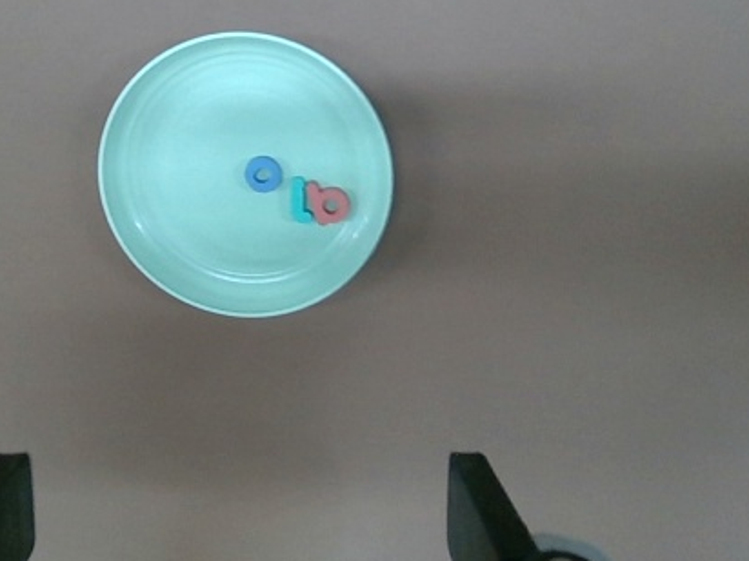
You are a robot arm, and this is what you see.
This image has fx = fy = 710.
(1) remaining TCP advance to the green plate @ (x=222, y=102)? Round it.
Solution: About 32cm
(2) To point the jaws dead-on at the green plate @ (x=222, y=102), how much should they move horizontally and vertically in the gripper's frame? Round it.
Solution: 3cm left; 10cm up
